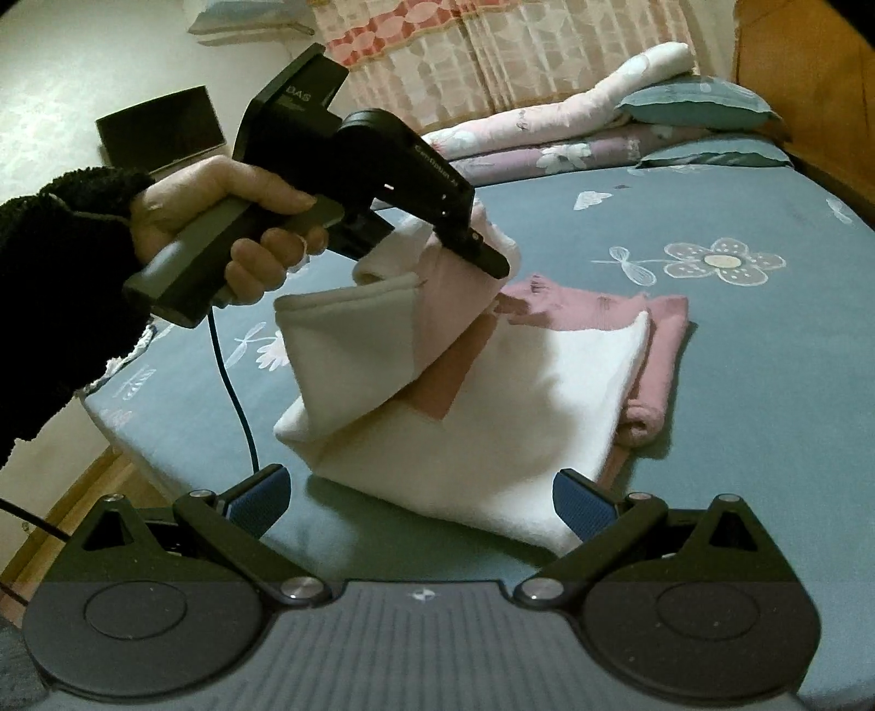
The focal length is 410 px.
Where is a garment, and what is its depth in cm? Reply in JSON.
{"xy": [390, 418], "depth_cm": 29.1}
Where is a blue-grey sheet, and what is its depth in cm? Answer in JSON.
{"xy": [770, 386], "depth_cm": 20.9}
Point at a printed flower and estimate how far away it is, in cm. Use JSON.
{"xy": [730, 260], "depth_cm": 35.9}
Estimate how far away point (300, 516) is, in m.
0.277
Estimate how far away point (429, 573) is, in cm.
20.7
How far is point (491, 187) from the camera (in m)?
1.062
